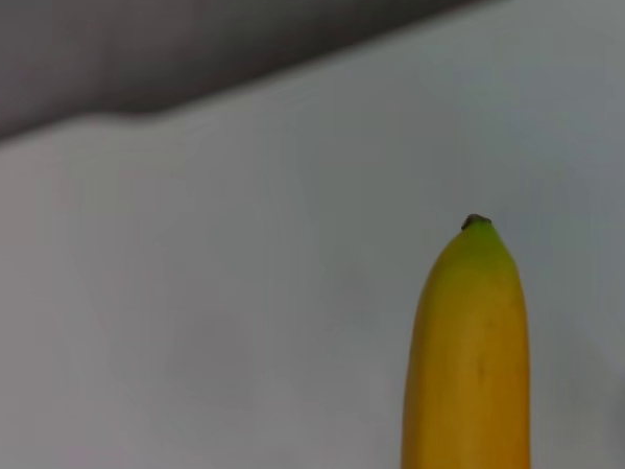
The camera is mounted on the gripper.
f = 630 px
How far back from pixel (296, 301) is pixel (603, 102) along the optical axis?
=> Around 3.0 in deeper.
How far back from pixel (147, 330) is pixel (223, 160) along the optical axis?
=> Around 2.7 in deeper.
How far back from pixel (298, 437) is pixel (619, 20) along the optical axis?
=> Around 6.6 in deeper.
the camera and pixel (49, 48) more than 7 in apart?
=> Yes
Judging from the image, how far is pixel (298, 437) from pixel (147, 330)?
=> Approximately 3.9 in.
